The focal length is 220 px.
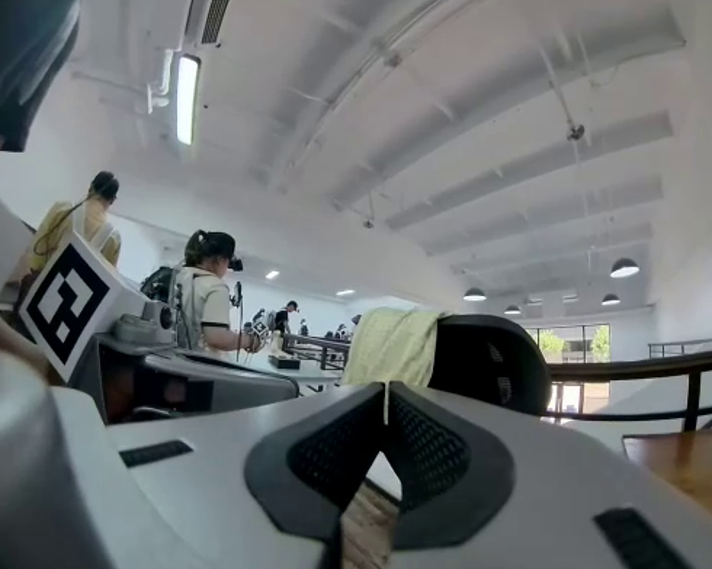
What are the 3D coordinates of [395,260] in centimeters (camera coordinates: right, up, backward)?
(85.6, 52.0, -465.6)

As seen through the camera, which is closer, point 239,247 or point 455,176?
point 455,176

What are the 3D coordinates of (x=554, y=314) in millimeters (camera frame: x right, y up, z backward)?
(4999, -822, -4222)

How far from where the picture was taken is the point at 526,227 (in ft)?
10.417

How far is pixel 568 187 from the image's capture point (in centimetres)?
220.1

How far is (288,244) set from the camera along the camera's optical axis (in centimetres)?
398.5

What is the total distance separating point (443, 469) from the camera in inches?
2.37

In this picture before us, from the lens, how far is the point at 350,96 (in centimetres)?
187.0

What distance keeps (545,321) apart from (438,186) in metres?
4.567

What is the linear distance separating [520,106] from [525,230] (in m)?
2.331

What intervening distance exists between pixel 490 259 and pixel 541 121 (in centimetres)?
325.4

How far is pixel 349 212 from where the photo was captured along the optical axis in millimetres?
4276

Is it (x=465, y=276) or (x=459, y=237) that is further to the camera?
(x=465, y=276)

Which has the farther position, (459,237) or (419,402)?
(459,237)

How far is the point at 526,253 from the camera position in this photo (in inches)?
149.63

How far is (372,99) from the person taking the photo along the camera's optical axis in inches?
78.91

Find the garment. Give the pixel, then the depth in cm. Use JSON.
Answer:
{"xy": [391, 346], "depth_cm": 20.6}

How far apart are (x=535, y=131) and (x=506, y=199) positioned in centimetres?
131.1
